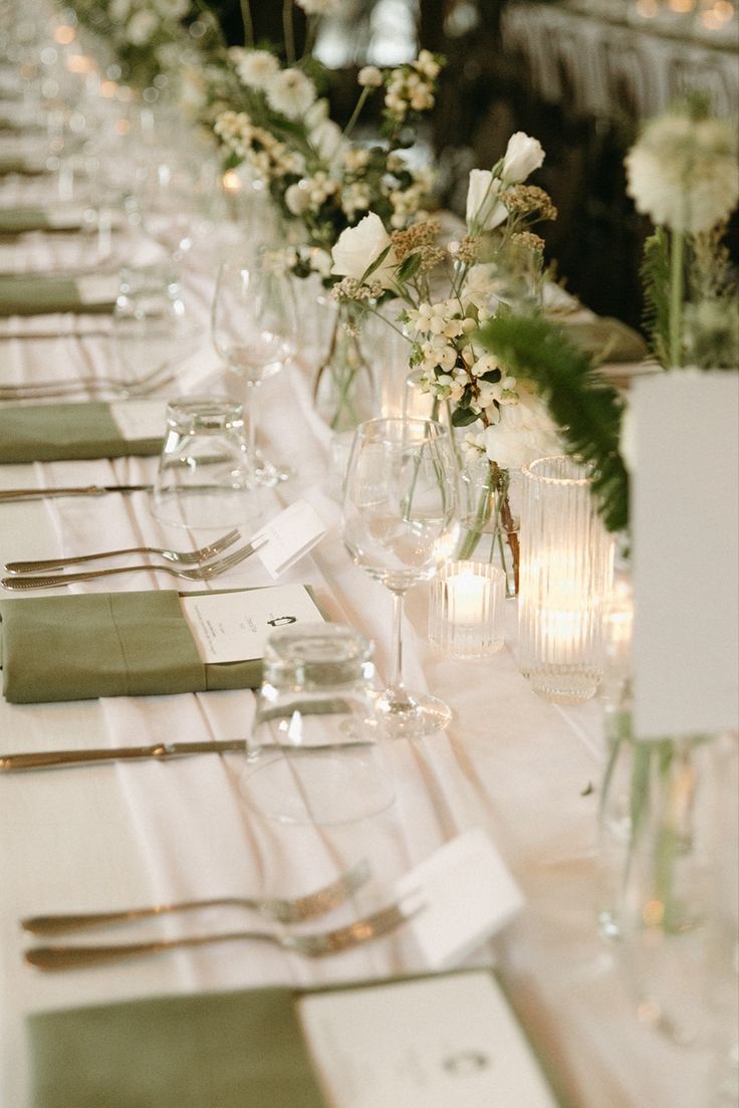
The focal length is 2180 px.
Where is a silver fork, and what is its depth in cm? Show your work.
Location: (287, 942)
Opposite edges: (28, 958), (424, 905)
Apparent size = sqrt((424 - 28)^2 + (958 - 905)^2) = 400 px
True size ≈ 20.3 cm
Distance = focal length * true size / apparent size = 2180 * 20.3 / 400 = 110.6 cm
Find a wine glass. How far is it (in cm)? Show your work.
Location: (403, 535)
Opposite edges: (398, 418), (409, 737)
Apparent size = sqrt((409 - 398)^2 + (737 - 418)^2) = 319 px
True size ≈ 19.2 cm
Distance = focal length * true size / apparent size = 2180 * 19.2 / 319 = 131.2 cm
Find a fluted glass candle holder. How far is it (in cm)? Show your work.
Location: (560, 580)
Opposite edges: (560, 455), (565, 701)
Apparent size = sqrt((565 - 560)^2 + (701 - 455)^2) = 246 px
True size ≈ 15.4 cm
Distance = focal length * true size / apparent size = 2180 * 15.4 / 246 = 136.5 cm
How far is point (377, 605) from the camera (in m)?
1.525
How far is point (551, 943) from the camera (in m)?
1.123
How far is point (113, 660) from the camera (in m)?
1.384
